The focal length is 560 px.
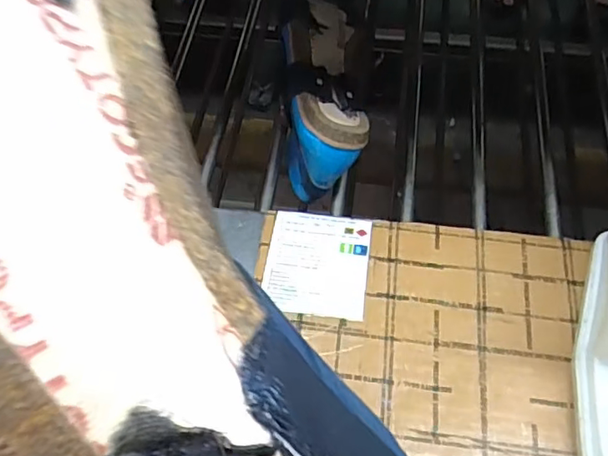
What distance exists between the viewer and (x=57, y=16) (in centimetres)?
9.3

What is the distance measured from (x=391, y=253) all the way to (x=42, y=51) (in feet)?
1.186

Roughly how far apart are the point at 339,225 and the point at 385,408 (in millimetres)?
145

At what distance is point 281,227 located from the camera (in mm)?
444

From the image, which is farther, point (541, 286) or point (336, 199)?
point (336, 199)

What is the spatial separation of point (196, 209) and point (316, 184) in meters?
0.398

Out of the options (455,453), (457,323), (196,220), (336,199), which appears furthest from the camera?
(336,199)

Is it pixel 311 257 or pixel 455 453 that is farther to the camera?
pixel 311 257

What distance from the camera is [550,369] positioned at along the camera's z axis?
38.1 centimetres

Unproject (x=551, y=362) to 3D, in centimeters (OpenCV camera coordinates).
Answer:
(16.9, 9.2, 38.3)

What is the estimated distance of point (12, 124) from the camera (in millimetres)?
81

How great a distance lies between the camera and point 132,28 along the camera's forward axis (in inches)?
4.05

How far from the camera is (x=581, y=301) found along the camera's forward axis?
0.402m

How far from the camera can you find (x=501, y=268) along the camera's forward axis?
42.3 centimetres

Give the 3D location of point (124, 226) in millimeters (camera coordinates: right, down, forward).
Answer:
(-28, 0, 88)

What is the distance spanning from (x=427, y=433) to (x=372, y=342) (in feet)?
0.225

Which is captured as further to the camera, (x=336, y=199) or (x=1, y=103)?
(x=336, y=199)

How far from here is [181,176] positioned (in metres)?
0.101

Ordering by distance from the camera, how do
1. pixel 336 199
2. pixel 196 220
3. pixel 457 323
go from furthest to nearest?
1. pixel 336 199
2. pixel 457 323
3. pixel 196 220

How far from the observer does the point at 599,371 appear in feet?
1.142

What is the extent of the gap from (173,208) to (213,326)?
21 millimetres

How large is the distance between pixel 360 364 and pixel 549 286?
0.501 feet

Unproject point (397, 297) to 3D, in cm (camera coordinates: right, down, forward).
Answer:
(6.8, 5.1, 41.1)
